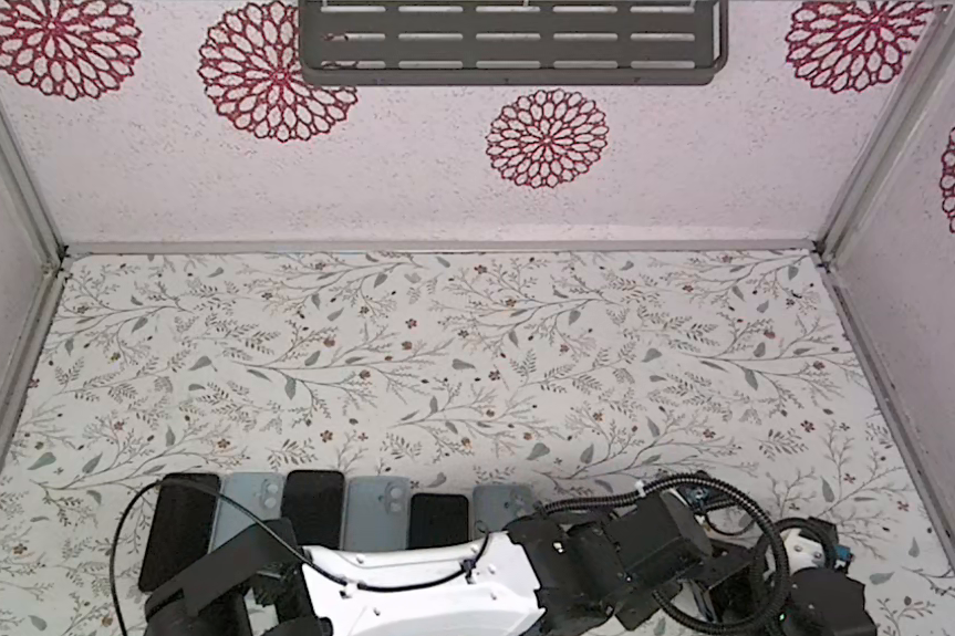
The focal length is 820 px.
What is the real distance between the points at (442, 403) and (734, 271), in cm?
49.3
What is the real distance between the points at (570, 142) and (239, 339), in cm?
53.5
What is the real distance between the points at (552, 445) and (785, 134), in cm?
55.3
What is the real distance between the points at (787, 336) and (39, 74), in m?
1.052
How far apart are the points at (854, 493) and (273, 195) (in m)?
0.860
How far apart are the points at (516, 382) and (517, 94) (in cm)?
38.2
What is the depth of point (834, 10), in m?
1.000
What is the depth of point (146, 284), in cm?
119.7
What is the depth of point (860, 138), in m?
1.147
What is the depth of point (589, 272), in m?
1.211
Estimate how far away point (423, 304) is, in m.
1.176
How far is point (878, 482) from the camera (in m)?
0.992
